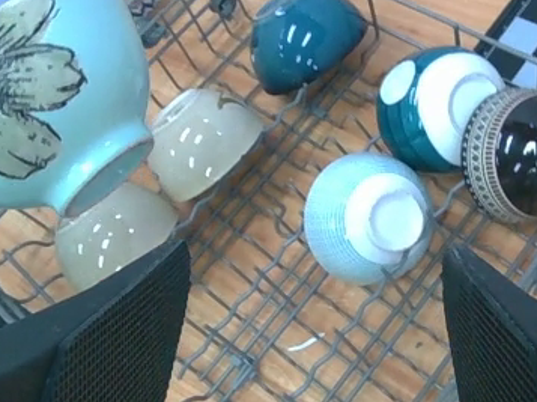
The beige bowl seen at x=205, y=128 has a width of 9.9 cm.
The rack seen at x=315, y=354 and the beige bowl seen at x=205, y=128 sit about 21.5 cm from each other.
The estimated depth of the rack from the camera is 54.6 cm.
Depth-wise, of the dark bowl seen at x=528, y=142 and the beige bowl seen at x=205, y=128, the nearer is the dark bowl.
